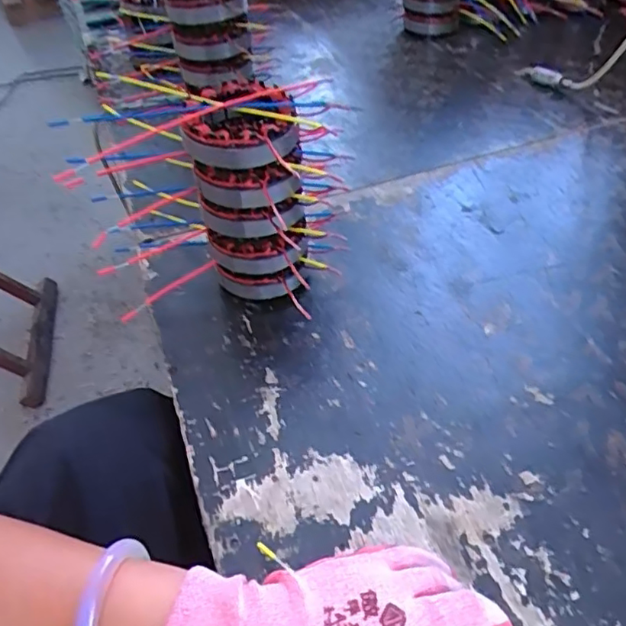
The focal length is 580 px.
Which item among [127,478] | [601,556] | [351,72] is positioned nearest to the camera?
[601,556]

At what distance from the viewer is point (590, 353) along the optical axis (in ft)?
1.535

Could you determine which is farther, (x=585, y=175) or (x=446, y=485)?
(x=585, y=175)

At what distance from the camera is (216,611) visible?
10.17 inches

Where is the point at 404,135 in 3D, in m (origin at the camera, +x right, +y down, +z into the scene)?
(0.112, -0.219, 0.709)

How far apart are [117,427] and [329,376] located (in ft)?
0.536

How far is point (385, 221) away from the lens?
1.927 feet

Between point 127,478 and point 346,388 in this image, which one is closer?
point 127,478

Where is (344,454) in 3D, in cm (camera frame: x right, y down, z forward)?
(2.3, 10.1, 41.1)

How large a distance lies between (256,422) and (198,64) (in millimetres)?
451

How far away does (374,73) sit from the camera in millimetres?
833

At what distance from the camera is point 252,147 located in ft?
1.309

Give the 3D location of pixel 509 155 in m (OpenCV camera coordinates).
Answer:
(0.223, -0.179, 0.653)

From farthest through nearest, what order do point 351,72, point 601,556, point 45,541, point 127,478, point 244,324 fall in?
point 351,72 > point 244,324 > point 127,478 > point 601,556 > point 45,541

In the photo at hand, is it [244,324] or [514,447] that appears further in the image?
[244,324]

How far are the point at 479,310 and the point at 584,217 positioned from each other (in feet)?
0.591

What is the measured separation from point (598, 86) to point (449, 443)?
58.5 cm

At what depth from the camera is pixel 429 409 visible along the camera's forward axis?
43.9cm

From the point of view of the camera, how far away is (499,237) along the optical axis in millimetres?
567

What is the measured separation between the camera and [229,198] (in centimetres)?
43.3

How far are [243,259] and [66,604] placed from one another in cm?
28.5

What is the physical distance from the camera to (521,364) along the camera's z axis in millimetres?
462

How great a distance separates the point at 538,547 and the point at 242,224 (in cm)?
30.7
